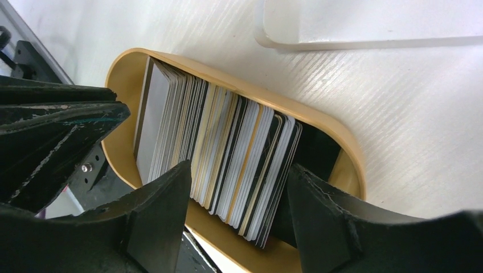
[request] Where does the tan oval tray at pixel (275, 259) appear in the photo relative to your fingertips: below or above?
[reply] below
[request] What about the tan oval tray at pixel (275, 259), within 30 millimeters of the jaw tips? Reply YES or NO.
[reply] NO
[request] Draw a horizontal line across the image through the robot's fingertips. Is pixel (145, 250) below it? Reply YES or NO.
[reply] YES
